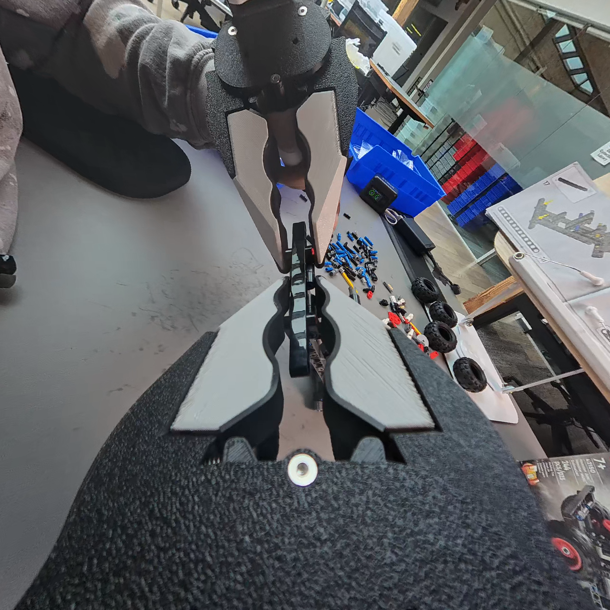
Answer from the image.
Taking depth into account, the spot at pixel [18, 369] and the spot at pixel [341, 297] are 7.9 in apart.
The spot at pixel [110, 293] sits 8.2 in from the camera.
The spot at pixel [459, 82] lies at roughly 178.1 in from the camera.
